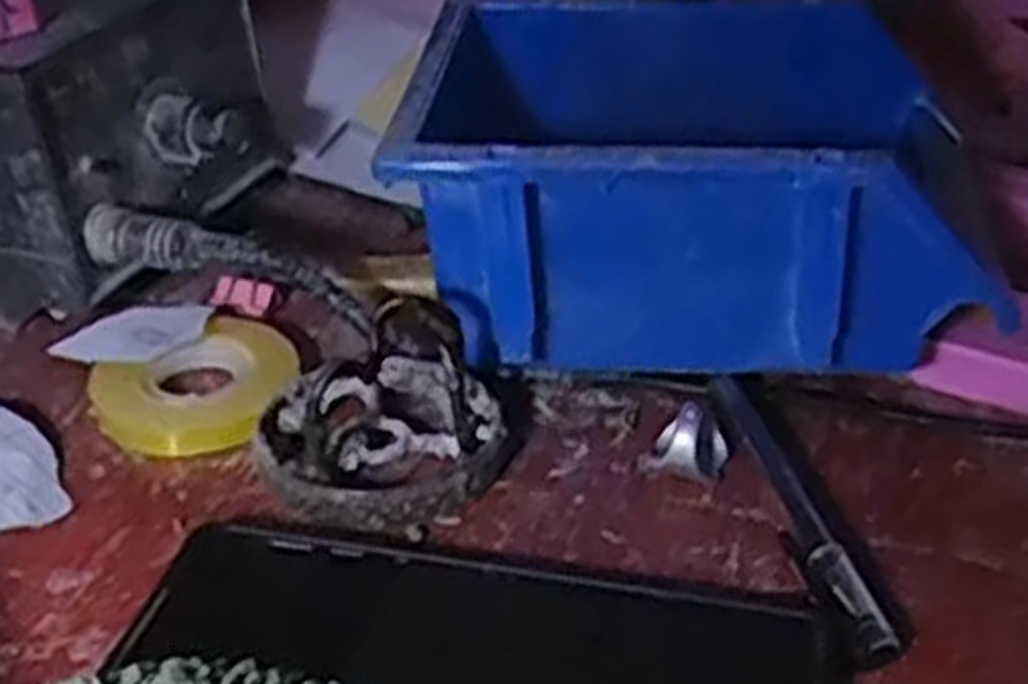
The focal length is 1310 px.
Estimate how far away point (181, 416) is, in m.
0.383
